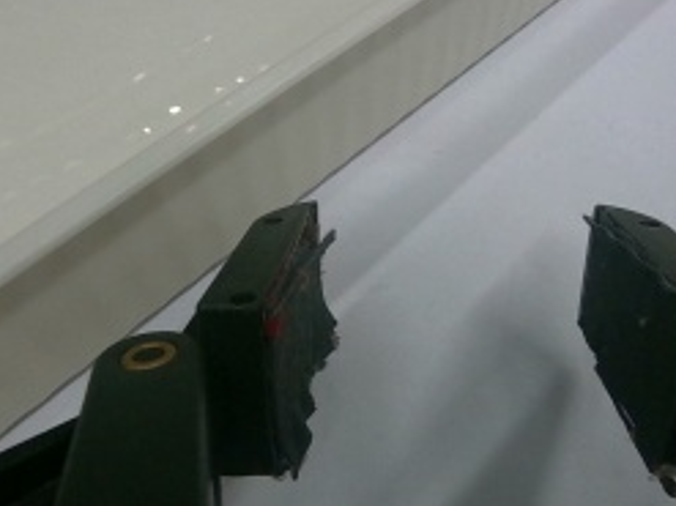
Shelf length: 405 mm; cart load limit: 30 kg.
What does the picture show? Two dark, worn gripper fingers are held above a pale surface, beside a glossy off-white object with a raised straight edge.
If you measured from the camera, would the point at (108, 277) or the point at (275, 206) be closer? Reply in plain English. The nearer to the camera, of the point at (108, 277) and the point at (275, 206), is the point at (108, 277).
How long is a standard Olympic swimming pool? A standard Olympic swimming pool is 50 metres long.
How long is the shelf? 405 mm
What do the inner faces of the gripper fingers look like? They look rough and torn, with ragged edges.
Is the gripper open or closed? The gripper is open, with a clear gap between its fingers.
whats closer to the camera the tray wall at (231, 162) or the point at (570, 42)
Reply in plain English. Checking the tray wall at (231, 162) against the point at (570, 42), the one with less depth is the tray wall at (231, 162).
